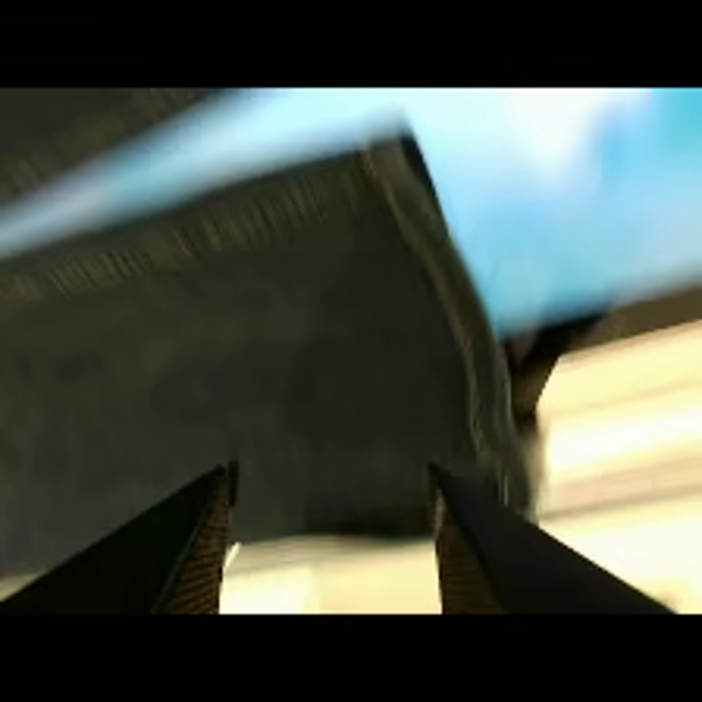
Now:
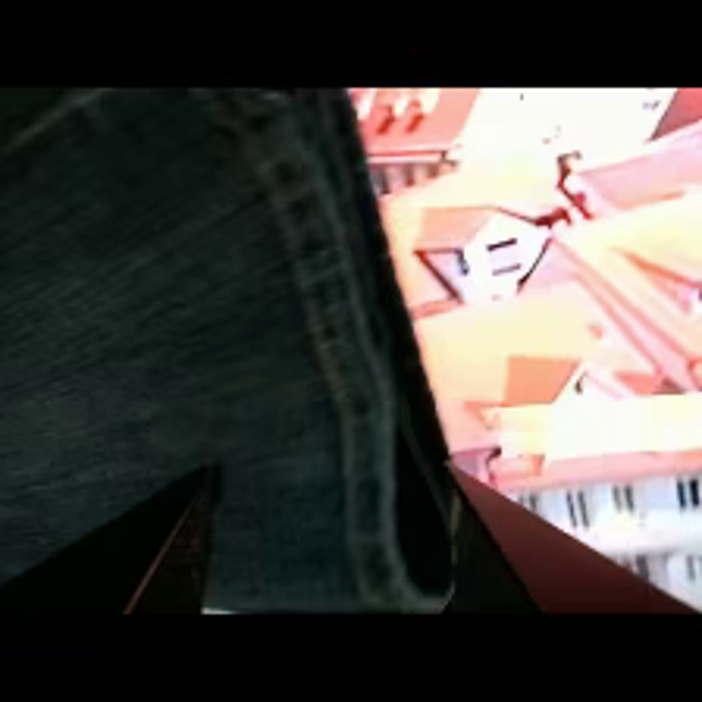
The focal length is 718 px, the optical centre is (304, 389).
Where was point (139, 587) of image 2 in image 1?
on the gripper
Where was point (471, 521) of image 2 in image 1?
on the gripper
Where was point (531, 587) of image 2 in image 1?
on the gripper
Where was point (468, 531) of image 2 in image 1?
on the gripper
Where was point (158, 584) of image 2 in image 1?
on the gripper
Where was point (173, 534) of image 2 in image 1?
on the gripper
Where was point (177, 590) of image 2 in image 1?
on the gripper
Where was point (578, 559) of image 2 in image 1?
on the gripper
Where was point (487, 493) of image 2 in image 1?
on the gripper
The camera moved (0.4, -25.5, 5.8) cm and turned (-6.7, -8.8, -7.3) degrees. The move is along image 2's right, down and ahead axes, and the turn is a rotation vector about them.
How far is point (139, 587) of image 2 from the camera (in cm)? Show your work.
Match in image 1: it moves with the camera, so can't triangulate
Depth ≈ 11.5 cm
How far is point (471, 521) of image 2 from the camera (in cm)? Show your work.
Match in image 1: it moves with the camera, so can't triangulate
Depth ≈ 14.2 cm
